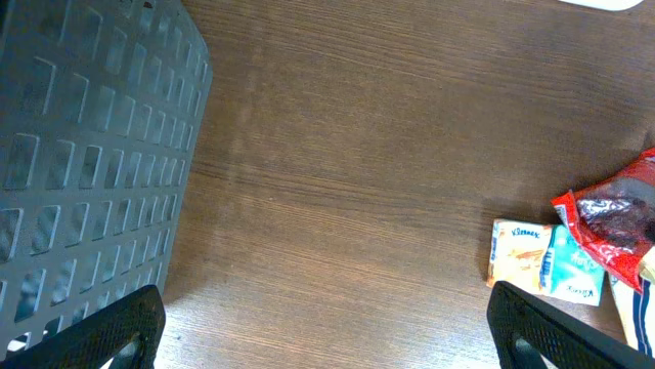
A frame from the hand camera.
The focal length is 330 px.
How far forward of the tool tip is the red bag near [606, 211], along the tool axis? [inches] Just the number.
8.3
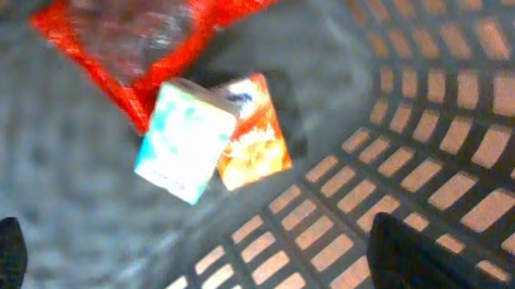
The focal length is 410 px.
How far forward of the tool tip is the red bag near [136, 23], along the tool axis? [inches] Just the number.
6.8
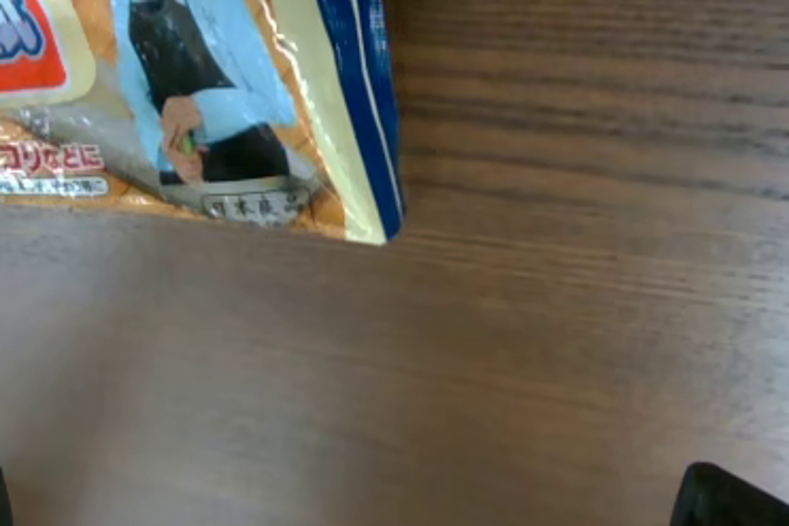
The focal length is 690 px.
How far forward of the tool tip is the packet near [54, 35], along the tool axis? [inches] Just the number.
3.1
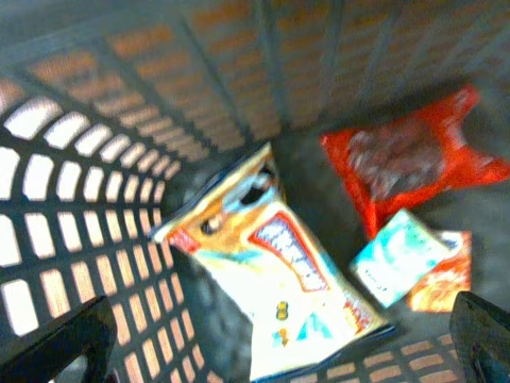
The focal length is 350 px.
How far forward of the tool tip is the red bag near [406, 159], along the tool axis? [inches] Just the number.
8.3
